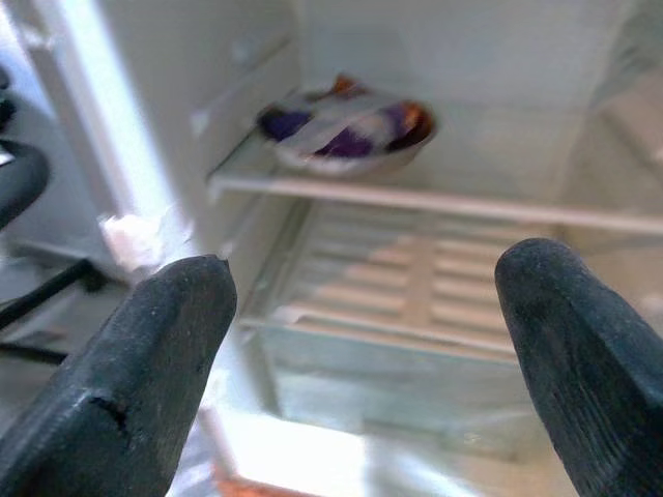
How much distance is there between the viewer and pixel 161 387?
66mm

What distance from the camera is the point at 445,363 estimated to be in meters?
0.396

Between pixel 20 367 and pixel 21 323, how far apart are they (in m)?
0.098

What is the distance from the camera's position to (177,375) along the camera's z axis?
2.85 inches

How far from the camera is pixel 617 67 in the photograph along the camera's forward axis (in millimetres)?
411

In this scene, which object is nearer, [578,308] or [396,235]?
[578,308]

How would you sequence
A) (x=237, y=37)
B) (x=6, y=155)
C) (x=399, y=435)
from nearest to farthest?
(x=237, y=37) → (x=399, y=435) → (x=6, y=155)

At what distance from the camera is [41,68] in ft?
0.634

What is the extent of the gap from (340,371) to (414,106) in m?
0.285

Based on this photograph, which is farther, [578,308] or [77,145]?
[77,145]

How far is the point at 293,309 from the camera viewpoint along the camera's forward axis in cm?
42.0

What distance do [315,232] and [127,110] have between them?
0.304 metres

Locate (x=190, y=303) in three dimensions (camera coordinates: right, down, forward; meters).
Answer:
(-0.026, 0.011, 0.077)

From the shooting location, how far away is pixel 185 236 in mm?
295

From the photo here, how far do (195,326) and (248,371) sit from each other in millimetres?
390

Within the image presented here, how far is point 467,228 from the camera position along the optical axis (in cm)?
48.6

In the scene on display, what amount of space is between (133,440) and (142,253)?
22.4 centimetres

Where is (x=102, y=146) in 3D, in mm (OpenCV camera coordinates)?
(-121, -52, 220)

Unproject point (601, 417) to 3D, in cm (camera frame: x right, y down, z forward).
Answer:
(4.2, 2.7, 6.3)

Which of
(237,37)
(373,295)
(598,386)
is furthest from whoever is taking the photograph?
(373,295)

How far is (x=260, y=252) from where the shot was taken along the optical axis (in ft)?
1.435

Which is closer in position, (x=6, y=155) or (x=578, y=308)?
(x=578, y=308)

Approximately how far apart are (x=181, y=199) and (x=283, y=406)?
13.98 inches
